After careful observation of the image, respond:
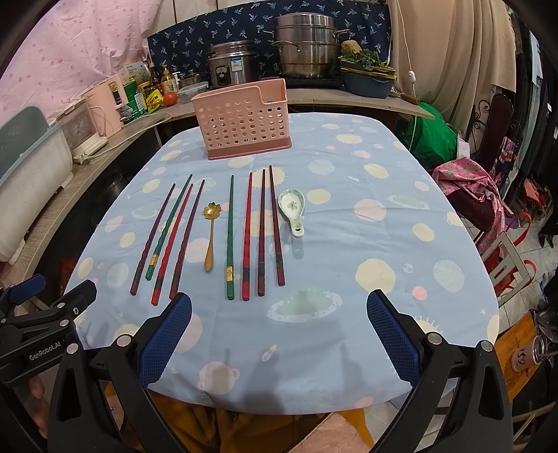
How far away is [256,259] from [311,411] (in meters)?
0.179

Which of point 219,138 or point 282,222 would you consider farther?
point 219,138

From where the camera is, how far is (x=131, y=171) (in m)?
0.681

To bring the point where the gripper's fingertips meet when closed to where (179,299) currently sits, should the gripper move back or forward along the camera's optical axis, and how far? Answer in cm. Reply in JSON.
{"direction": "back", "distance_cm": 3.2}

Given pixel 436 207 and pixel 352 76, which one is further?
pixel 352 76

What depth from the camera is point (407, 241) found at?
0.818ft

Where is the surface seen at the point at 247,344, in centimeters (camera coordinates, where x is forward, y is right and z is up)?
(18.8, -3.2, -10.7)

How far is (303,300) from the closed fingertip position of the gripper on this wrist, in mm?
95

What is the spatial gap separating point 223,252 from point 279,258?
73 mm

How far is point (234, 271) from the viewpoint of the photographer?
0.246m

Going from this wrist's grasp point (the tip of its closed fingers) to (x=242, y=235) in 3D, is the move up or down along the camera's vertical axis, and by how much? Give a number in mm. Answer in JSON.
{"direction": "up", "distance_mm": 34}

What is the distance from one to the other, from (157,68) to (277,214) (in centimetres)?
129.3

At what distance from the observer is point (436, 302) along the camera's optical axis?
18.9 cm

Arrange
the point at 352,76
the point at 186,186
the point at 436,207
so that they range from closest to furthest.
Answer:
the point at 436,207 < the point at 186,186 < the point at 352,76

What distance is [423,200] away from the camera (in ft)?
0.984

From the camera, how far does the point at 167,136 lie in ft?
2.665

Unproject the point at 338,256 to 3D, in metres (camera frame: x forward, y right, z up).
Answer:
(0.247, 0.068, -0.026)

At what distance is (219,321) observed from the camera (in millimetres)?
205

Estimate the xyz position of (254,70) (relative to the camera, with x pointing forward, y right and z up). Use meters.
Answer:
(0.838, -0.131, 0.811)

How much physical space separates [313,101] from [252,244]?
61.3 cm

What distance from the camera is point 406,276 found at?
21.8 cm

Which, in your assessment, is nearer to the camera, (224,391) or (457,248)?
(224,391)

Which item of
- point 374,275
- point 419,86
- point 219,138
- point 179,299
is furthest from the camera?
point 419,86

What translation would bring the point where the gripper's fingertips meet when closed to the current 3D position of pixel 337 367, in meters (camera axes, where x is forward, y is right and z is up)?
(0.036, 0.050, -0.085)

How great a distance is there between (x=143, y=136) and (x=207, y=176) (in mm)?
573

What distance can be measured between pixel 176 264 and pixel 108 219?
9.78 inches

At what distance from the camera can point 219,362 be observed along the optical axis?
0.176m
